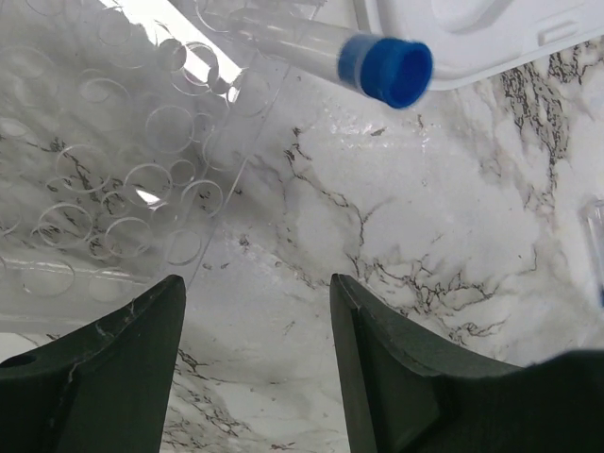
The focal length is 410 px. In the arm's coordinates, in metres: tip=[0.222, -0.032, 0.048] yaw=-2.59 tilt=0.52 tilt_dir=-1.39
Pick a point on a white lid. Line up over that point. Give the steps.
White lid: at (489, 28)
Spot straight below the gripper: (244, 242)
Gap right in the picture ≈ 0.091 m
Gap up in the picture ≈ 0.087 m
Picture right, in the arm's axes = (cos(yaw), sin(yaw)) = (cos(-2.59), sin(-2.59)) = (-0.852, -0.524)
Picture up, in the arm's axes = (-sin(yaw), cos(yaw)) = (0.524, -0.852)
Move = gap right · picture right + gap up · picture up = 0.091 · (-0.852, -0.524) + 0.087 · (0.524, -0.852) = (-0.032, -0.122) m
Goal = tip + move = (0.222, -0.032) + (-0.032, -0.122) = (0.190, -0.154) m
Length of the move = √((-0.032)² + (-0.122)²) = 0.126 m
Lined up already (within 0.02 m)? 0.126 ≥ 0.02, so no
